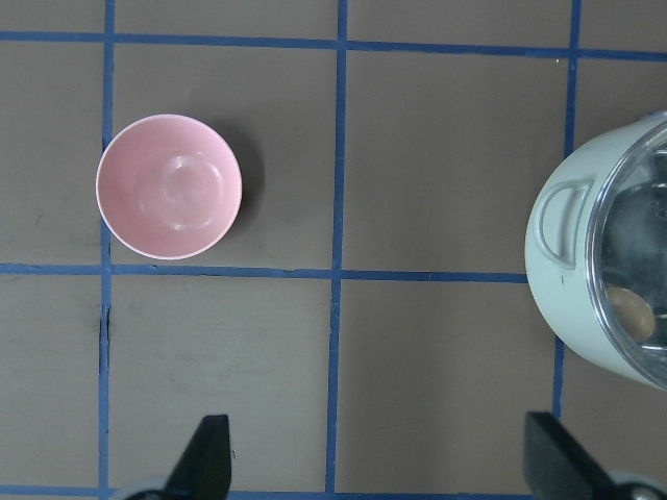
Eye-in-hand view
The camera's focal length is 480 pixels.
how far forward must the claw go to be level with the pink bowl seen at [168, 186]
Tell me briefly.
Around 34.6 cm forward.

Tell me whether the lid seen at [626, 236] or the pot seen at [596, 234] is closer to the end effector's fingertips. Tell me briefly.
closer: the pot

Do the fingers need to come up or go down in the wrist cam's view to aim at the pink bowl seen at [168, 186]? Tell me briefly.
Nudge it up.

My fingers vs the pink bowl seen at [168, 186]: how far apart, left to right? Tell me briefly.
Close to 18.5 cm left.

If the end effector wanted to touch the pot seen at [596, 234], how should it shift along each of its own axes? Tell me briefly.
Shift 19.0 cm right, 4.8 cm up and 21.9 cm forward.

